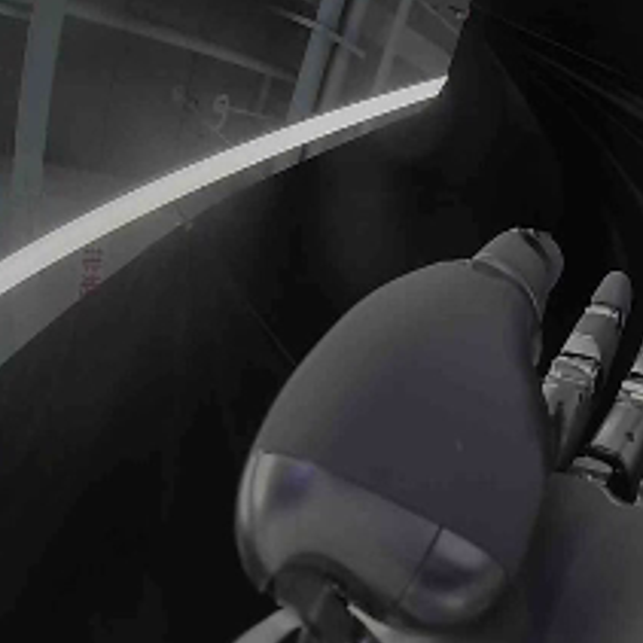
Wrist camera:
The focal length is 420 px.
Query: Less than 3.9 m from the camera: is that where the point at (135, 74) is? Reply YES or NO.
Result: YES
Query: What's the distance from my viewpoint to the point at (132, 71) (m)? A rough figure will do.
Result: The point at (132, 71) sits about 2.1 m away.
Query: Find the depth of the point at (623, 132). Report lengths in m. A rough figure will do.
Result: Estimated at 0.9 m.
